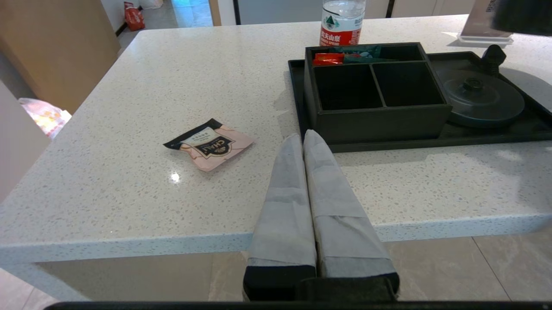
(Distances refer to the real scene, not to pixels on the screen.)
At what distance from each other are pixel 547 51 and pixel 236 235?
0.71 m

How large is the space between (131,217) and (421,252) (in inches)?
46.53

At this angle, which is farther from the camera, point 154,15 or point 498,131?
point 154,15

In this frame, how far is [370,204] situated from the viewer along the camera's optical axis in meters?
0.31

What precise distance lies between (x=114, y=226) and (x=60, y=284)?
0.15m

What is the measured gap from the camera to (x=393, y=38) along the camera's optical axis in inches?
24.88

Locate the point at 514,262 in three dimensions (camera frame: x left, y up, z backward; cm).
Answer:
(-96.3, -42.3, -110.9)

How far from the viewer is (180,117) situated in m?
0.43

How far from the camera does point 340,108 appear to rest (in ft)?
1.30

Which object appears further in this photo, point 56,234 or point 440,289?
point 440,289

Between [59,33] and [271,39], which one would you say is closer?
[271,39]

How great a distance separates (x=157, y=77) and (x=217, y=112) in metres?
0.17

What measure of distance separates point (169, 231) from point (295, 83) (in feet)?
1.01

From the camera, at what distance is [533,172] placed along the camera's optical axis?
0.34 meters

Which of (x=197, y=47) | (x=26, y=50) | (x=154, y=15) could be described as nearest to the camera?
(x=197, y=47)

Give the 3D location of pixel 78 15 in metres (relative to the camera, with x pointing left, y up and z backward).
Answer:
(1.362, 0.986, -1.941)

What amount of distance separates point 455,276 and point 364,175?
3.437ft

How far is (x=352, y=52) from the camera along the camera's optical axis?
374 millimetres

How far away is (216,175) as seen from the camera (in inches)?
13.75

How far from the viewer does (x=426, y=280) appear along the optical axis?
107.6cm

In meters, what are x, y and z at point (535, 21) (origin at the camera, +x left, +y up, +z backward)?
(-0.289, 0.150, -0.308)

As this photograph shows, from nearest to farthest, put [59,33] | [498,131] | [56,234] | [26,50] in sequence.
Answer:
[56,234], [498,131], [26,50], [59,33]

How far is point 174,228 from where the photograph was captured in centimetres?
30.0
